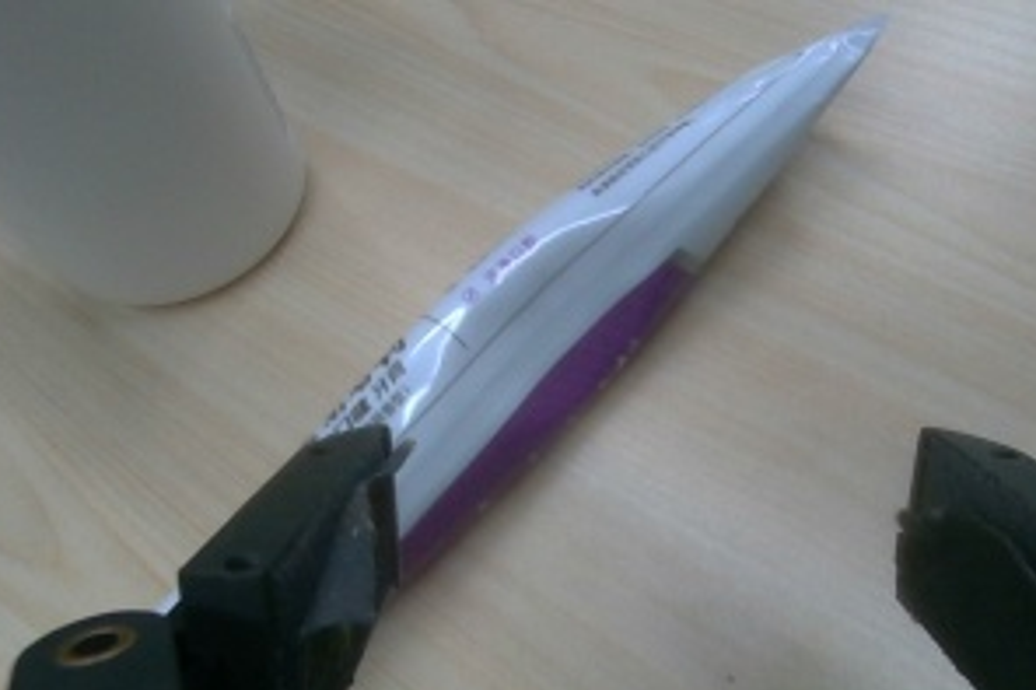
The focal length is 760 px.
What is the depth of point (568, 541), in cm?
15.9
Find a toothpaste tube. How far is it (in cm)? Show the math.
Position in the image: (495, 369)
Opposite edges: (549, 207), (660, 319)
Size in pixels = √((660 - 549)² + (319 - 207)²) = 158 px
True size ≈ 3.4 cm
Depth = focal length × true size / size in pixels = 760 × 3.4 / 158 = 16.4 cm
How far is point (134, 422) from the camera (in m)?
0.183
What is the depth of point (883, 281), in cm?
18.1
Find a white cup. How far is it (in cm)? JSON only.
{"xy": [89, 106], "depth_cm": 15.2}
